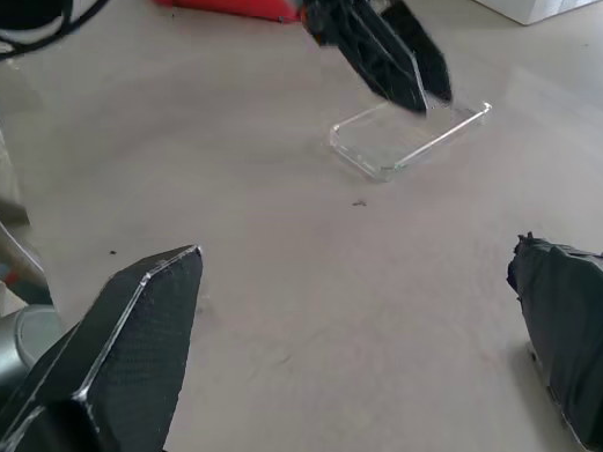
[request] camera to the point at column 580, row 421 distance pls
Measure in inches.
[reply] 2.9
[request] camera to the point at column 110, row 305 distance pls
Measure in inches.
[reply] 2.8
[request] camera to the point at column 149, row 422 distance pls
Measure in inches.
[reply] 2.8
